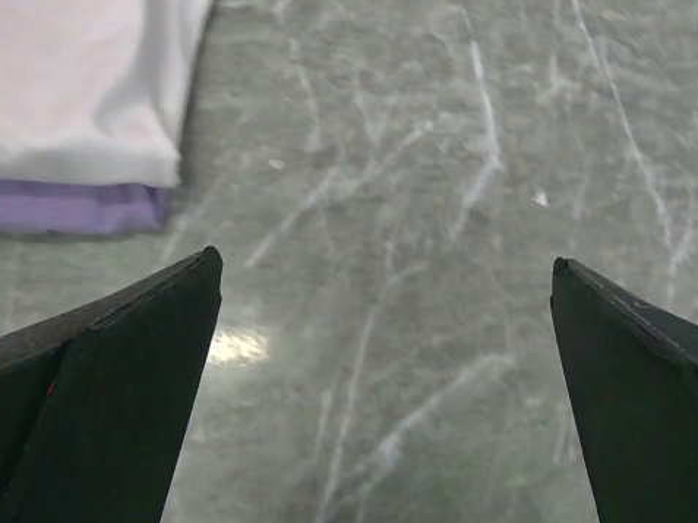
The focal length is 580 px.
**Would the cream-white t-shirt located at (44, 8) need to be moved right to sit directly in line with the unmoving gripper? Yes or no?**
yes

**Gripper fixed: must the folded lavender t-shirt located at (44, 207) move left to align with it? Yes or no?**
no

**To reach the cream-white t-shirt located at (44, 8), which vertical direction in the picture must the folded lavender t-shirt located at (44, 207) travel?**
up

